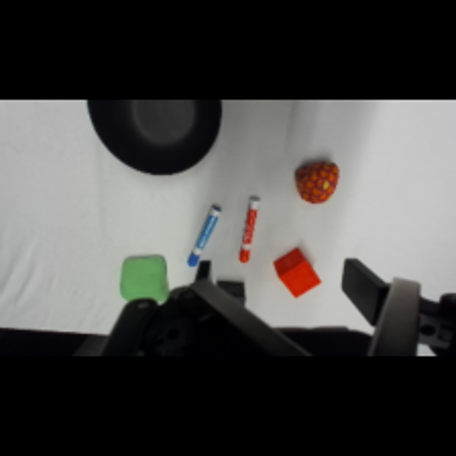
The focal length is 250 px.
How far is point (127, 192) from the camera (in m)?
0.42
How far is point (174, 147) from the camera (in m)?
0.39
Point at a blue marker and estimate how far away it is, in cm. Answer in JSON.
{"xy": [204, 235], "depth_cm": 43.8}
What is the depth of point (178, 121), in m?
0.38
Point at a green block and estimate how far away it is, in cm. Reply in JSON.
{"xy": [143, 277], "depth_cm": 45.3}
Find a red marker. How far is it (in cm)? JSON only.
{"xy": [249, 229], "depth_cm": 43.4}
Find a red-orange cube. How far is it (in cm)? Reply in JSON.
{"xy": [296, 271], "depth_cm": 43.3}
